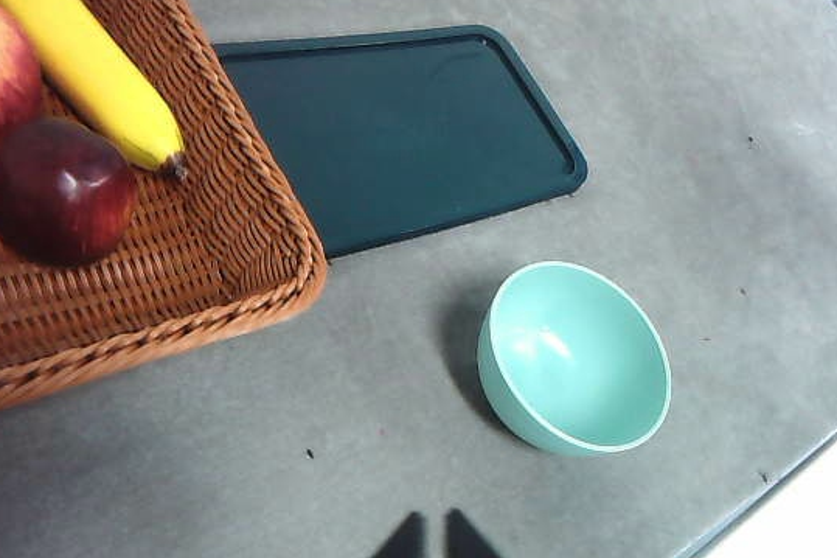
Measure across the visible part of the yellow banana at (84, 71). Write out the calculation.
True span ≈ 3.8 cm
Opposite edges: (60, 92), (117, 44)
Apparent span = √((117 - 60)² + (92 - 44)²) = 75 px
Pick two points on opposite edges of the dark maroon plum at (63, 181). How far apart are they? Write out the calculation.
True span ≈ 6.4 cm
Opposite edges: (26, 257), (89, 130)
Apparent span = √((89 - 26)² + (257 - 130)²) = 142 px
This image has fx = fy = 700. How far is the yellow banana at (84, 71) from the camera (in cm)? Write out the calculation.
Distance = focal length × true span / apparent span = 700 × 3.8 / 75 = 35.5 cm
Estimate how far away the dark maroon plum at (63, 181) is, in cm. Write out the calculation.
Distance = focal length × true span / apparent span = 700 × 6.4 / 142 = 31.5 cm
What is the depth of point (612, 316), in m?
0.446
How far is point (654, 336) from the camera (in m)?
0.433
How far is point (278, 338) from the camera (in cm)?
39.0
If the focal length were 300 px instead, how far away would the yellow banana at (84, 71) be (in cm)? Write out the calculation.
Distance = focal length × true span / apparent span = 300 × 3.8 / 75 = 15.2 cm
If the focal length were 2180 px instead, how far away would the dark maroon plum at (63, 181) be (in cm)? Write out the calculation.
Distance = focal length × true span / apparent span = 2180 × 6.4 / 142 = 98.3 cm
